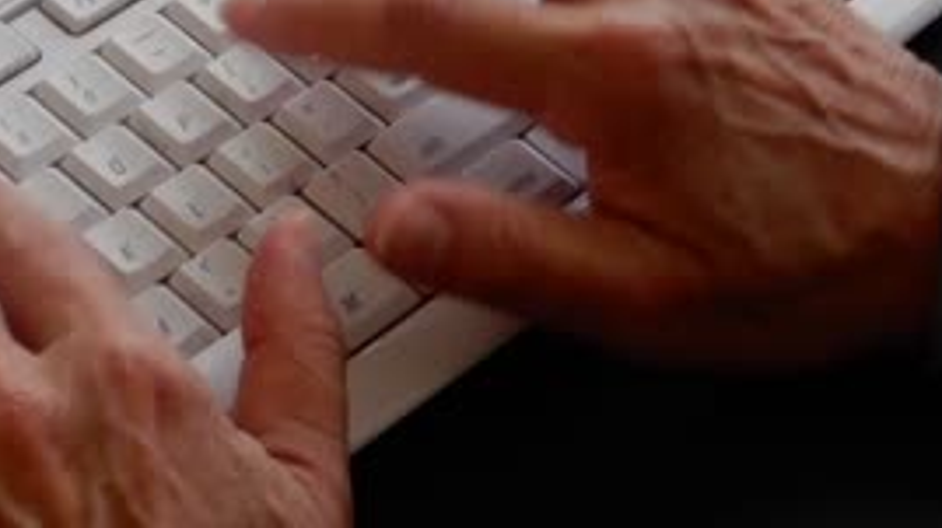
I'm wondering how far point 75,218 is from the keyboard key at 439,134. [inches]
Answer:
About 4 inches.
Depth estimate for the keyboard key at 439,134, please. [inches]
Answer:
About 36 inches.
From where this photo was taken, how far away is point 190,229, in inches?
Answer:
About 35 inches.
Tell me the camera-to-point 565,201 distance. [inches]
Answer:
About 36 inches.
